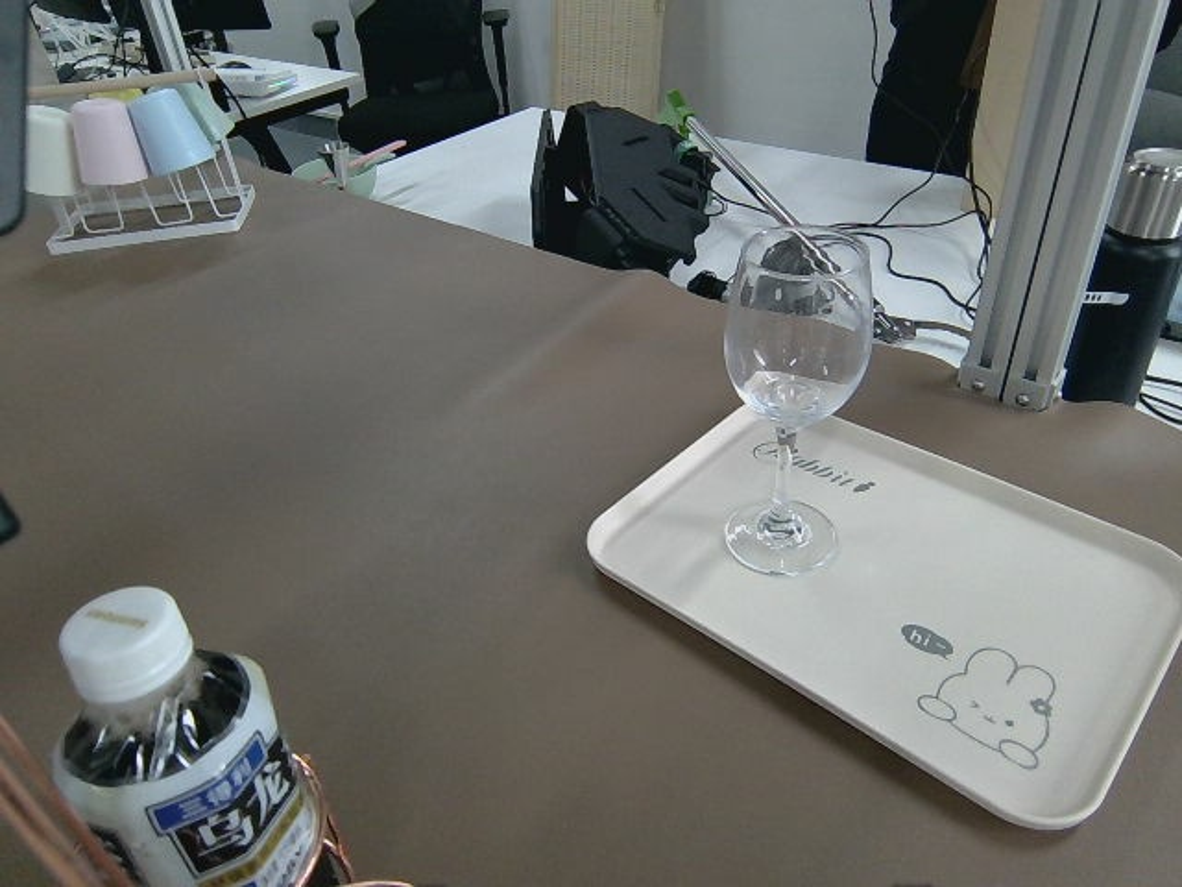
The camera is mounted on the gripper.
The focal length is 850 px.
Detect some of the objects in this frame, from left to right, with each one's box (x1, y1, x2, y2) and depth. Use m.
1. pastel cup: [26, 105, 81, 198]; 0.986 m
2. white cup rack: [30, 70, 255, 255]; 1.125 m
3. plastic bottle: [54, 588, 320, 887]; 0.240 m
4. pastel cup: [70, 98, 148, 187]; 0.999 m
5. pastel cup: [127, 89, 214, 176]; 1.038 m
6. pastel cup: [175, 83, 235, 144]; 1.103 m
7. white rectangular tray: [587, 410, 1182, 830]; 0.463 m
8. clear wine glass: [724, 225, 874, 575]; 0.421 m
9. black thermos bottle: [1062, 148, 1182, 405]; 0.670 m

